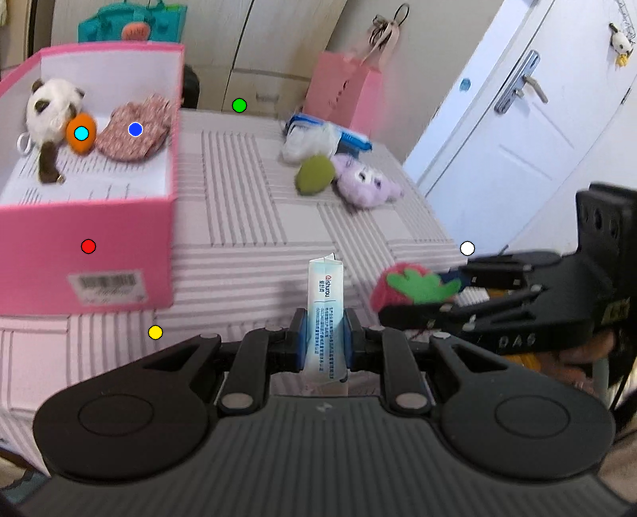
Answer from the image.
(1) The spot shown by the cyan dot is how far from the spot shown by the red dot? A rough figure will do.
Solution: 9 inches.
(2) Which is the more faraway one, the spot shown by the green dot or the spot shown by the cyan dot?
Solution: The spot shown by the green dot.
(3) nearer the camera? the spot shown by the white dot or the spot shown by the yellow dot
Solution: The spot shown by the yellow dot.
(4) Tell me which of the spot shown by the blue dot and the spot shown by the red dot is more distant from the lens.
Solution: The spot shown by the blue dot.
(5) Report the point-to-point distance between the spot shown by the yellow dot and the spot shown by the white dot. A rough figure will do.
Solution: 51 inches.
